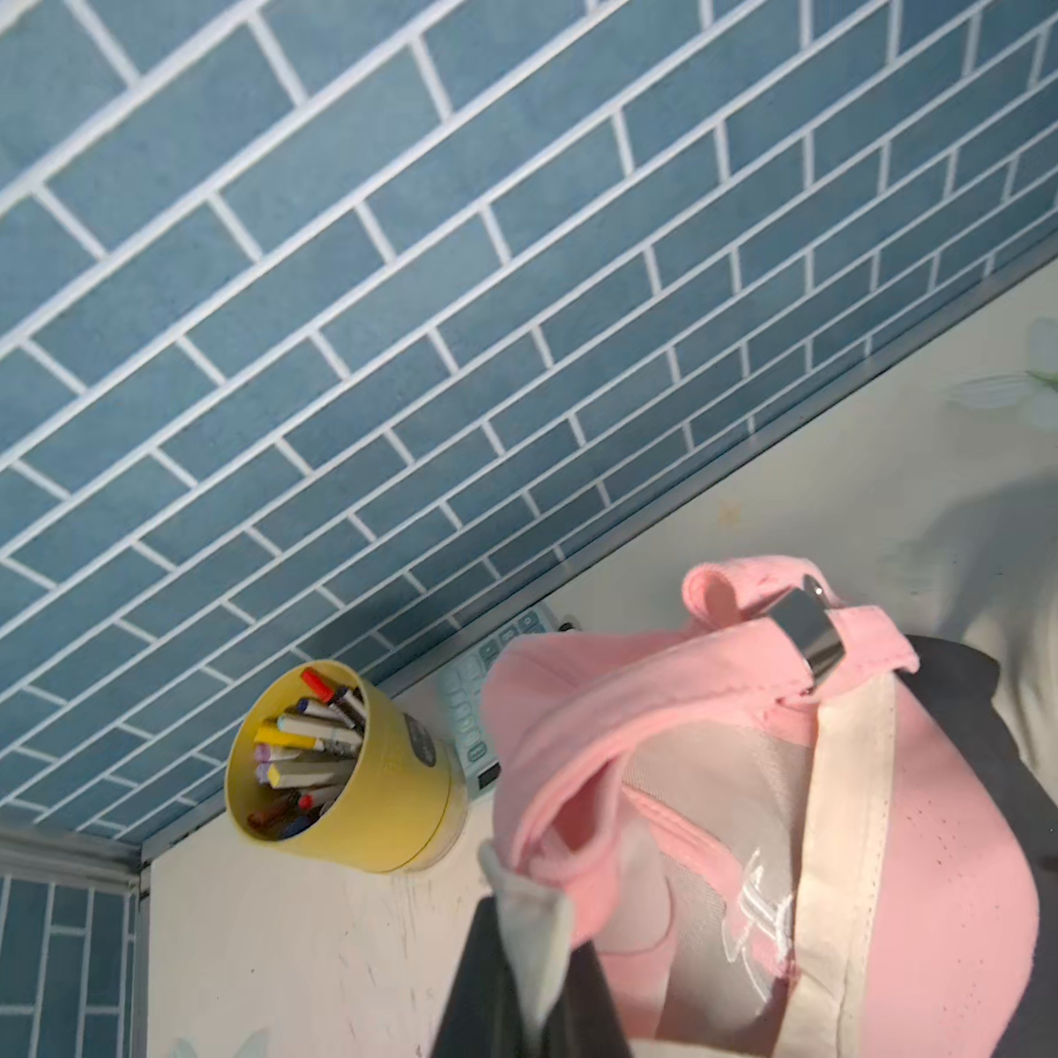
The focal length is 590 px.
Q: distance camera the yellow cup
(in m) Just the number.
A: 0.401
Q: What does the yellow cup measure lengthwise? (in m) Just the number.
A: 0.172
